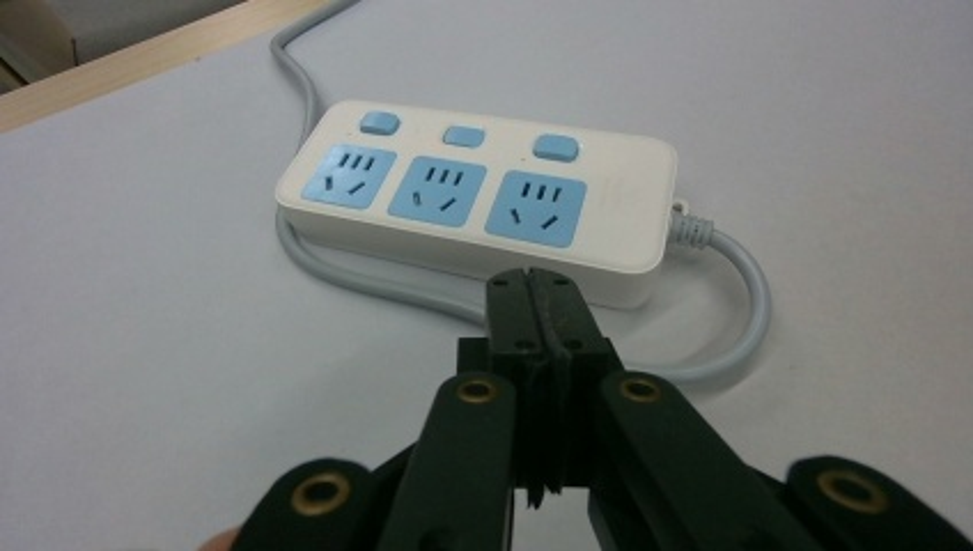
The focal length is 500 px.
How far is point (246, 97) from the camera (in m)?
0.306
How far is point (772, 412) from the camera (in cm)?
17.6
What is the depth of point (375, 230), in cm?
20.8
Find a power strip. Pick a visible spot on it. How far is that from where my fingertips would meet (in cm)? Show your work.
Where the fingertips would meet: at (529, 309), depth: about 11.4 cm
Power strip: at (473, 196), depth: about 20.4 cm
Forward = object depth - fingertip depth = 20.4 - 11.4 = 9.0 cm
Right of the fingertips: about -1.5 cm
Down from the fingertips: about -4.0 cm
Distance = sqrt(forward^2 + right^2 + down^2) = sqrt(9.0^2 + (-1.5)^2 + (-4.0)^2) = 10.0 cm
